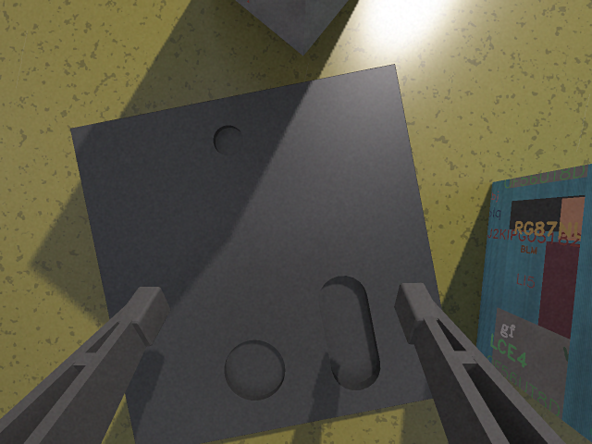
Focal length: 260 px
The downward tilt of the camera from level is 89 deg.
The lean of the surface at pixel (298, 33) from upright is 0 deg.
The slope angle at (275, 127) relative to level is 0 deg.
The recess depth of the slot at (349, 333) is 0.6 centimetres.
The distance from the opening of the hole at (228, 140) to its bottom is 0.4 centimetres.
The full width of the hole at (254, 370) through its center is 3.2 centimetres.
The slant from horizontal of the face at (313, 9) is 90 deg.
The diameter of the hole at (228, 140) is 1.6 centimetres.
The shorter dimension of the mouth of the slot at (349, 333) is 2.6 centimetres.
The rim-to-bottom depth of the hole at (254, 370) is 0.3 centimetres.
